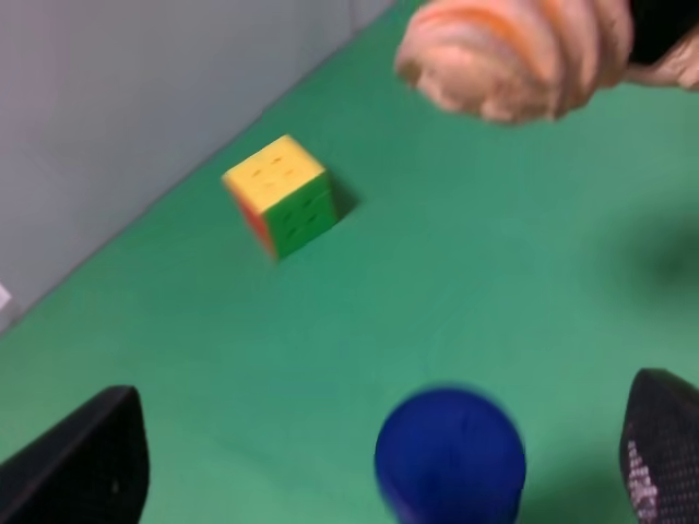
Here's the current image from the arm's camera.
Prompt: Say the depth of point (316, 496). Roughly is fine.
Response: 344 mm.

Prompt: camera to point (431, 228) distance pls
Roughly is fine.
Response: 451 mm.

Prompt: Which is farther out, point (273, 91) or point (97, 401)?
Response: Point (273, 91).

